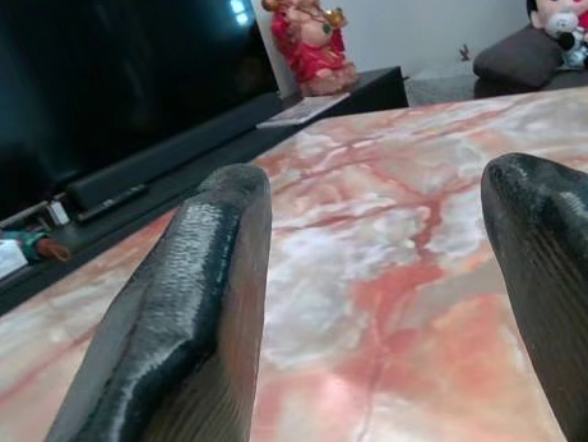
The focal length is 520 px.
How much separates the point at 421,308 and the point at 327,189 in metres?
0.249

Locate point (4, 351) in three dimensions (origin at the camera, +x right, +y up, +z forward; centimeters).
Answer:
(-23.5, -10.6, 43.5)

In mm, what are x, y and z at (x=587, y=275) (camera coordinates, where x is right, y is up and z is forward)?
(36, -7, 60)

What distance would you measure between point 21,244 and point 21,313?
2.299 feet

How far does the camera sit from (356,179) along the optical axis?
52.9 centimetres

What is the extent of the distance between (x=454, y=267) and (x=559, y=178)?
0.857 feet

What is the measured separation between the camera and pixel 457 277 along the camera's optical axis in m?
0.314

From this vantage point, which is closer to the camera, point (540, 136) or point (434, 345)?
point (434, 345)

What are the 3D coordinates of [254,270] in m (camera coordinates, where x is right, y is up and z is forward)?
(-0.006, -0.007, 0.076)

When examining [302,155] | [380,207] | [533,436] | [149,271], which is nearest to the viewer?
[149,271]

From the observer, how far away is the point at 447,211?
1.305ft

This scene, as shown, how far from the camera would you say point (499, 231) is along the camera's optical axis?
0.089 m

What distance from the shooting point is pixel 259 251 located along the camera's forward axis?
0.271 ft

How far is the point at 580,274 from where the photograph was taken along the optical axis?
0.061 meters

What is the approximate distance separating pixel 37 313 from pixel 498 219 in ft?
1.606

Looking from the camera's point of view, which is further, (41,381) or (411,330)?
(41,381)

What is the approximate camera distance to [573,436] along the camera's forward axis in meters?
0.069

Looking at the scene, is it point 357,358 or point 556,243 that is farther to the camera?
point 357,358

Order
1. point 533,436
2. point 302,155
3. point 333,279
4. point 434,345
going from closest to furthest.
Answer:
1. point 533,436
2. point 434,345
3. point 333,279
4. point 302,155

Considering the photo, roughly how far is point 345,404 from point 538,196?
0.662 ft

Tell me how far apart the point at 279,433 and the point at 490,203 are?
0.628ft

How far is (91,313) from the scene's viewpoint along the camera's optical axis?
1.465 feet

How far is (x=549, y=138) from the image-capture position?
465mm
